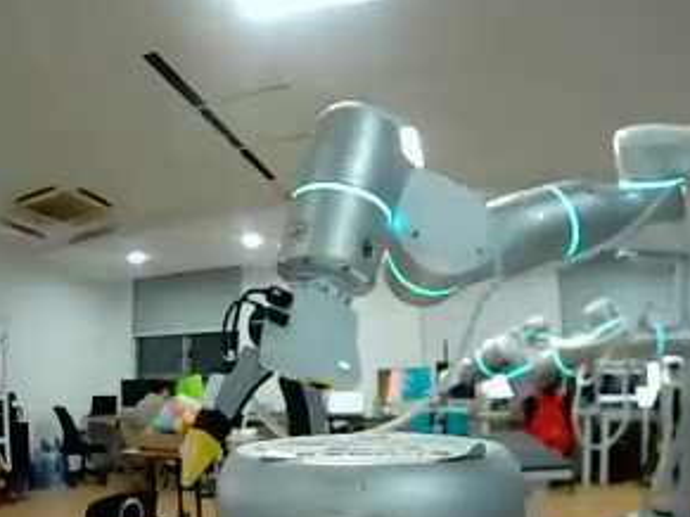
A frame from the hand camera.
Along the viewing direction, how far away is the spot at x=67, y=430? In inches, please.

Its depth is about 177 in.

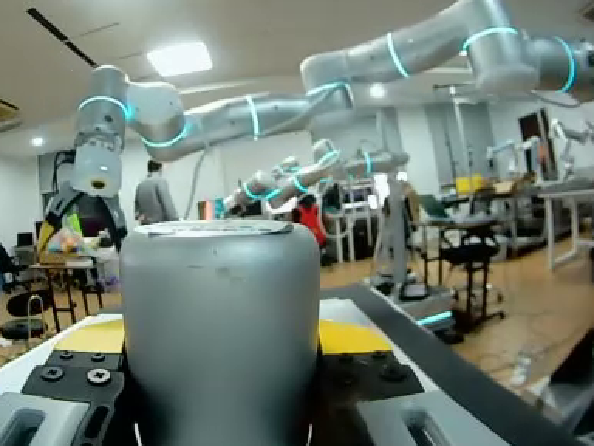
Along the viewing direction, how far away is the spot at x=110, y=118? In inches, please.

Its depth is about 19 in.

